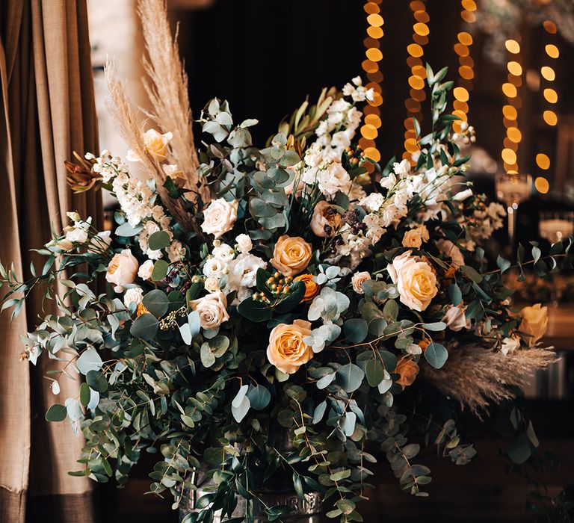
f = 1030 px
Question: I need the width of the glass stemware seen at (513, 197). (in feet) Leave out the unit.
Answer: 0.3

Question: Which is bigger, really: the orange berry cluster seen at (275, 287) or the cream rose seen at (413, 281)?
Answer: cream rose

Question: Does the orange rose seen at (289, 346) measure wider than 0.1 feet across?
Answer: Yes

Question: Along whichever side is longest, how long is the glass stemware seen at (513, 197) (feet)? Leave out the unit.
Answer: 0.7

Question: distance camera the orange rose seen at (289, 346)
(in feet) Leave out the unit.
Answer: 5.5

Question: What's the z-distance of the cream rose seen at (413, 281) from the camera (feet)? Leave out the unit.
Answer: 5.6

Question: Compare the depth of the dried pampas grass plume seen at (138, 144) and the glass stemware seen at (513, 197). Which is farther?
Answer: glass stemware

